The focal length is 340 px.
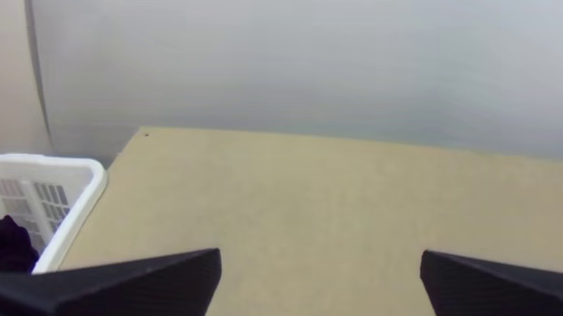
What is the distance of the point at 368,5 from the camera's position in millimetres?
543

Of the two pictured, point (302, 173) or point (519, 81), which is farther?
point (519, 81)

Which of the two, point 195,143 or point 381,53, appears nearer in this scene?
point 195,143

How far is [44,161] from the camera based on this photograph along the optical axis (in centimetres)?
44.7

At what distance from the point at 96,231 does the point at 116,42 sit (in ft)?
1.42

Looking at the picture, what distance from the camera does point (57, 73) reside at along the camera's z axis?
25.83 inches

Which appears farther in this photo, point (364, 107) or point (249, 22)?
point (364, 107)

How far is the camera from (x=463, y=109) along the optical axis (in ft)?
2.04

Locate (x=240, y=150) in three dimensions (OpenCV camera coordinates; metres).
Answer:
(-0.061, -0.012, 0.502)

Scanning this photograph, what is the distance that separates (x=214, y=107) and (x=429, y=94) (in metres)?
0.43

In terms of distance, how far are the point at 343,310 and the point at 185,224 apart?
19.4 cm

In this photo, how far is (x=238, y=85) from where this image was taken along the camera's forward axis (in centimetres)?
64.6

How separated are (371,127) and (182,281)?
628mm

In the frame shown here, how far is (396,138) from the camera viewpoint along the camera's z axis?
675mm

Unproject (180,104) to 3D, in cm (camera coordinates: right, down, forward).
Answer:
(-20.9, -11.0, 67.7)

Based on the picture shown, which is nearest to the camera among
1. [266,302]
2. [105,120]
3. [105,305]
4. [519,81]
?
[105,305]

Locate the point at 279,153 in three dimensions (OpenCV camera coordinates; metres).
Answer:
(-0.003, -0.007, 0.497)

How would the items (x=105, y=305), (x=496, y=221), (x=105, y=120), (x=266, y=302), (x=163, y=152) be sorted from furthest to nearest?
(x=105, y=120)
(x=163, y=152)
(x=496, y=221)
(x=266, y=302)
(x=105, y=305)

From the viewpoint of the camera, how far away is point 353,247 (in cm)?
34.7

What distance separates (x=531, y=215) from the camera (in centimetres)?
38.7

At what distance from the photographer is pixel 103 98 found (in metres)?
0.68

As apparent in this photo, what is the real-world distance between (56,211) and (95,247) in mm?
231

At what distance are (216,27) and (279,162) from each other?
0.979ft
